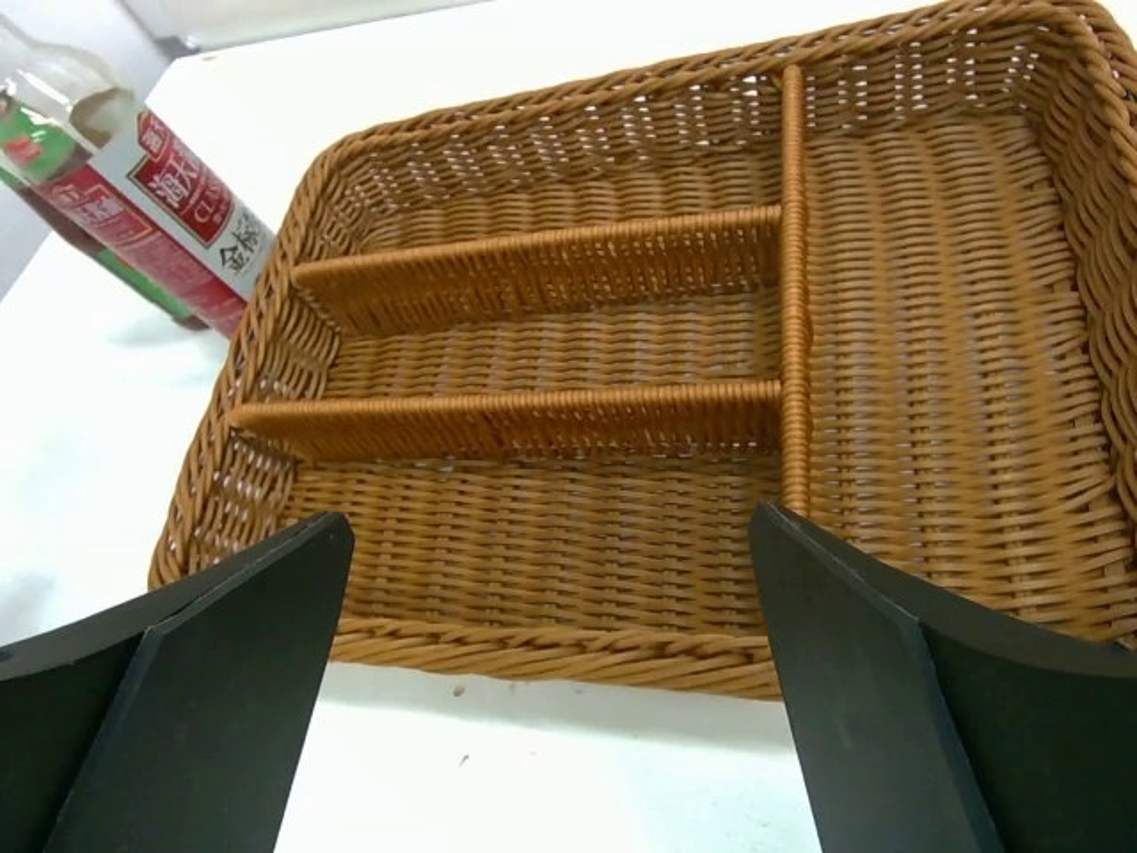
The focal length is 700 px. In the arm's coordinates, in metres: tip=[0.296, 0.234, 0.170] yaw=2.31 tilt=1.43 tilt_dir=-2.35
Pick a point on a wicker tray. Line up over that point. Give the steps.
Wicker tray: at (565, 324)
Going straight down, the gripper lands at: (650, 632)
Gap right in the picture ≈ -0.044 m
Gap up in the picture ≈ 0.173 m
Picture right, in the arm's axes = (cos(yaw), sin(yaw)) = (cos(2.31), sin(2.31)) = (-0.674, 0.739)
Picture up, in the arm's axes = (-sin(yaw), cos(yaw)) = (-0.739, -0.674)
Move = gap right * picture right + gap up * picture up = -0.044 * (-0.674, 0.739) + 0.173 * (-0.739, -0.674) = (-0.098, -0.149) m
Goal = tip + move = (0.296, 0.234) + (-0.098, -0.149) = (0.198, 0.085) m
Distance to move = sqrt((-0.098)^2 + (-0.149)^2) = 0.178 m
Already lined up (within 0.02 m)? 0.178 >= 0.02, so no
